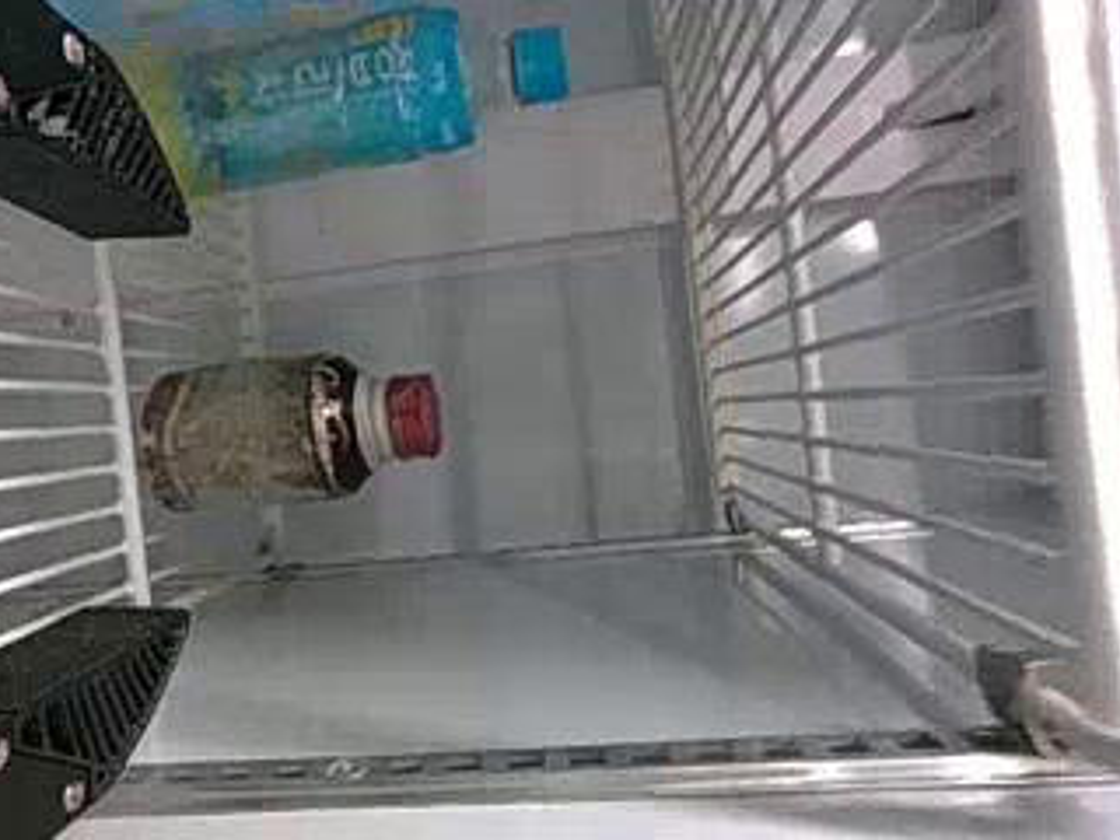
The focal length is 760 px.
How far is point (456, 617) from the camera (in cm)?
33.1
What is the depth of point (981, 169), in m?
0.428
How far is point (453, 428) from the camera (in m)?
0.493
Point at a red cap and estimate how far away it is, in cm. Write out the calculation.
Pixel: (414, 418)
Edges: (409, 376), (419, 456)
Span in the image = sqrt((419 - 409)^2 + (456 - 376)^2) = 81 px
True span: about 3.5 cm
Depth = focal length * true span / span in the image = 760 * 3.5 / 81 = 32.8 cm
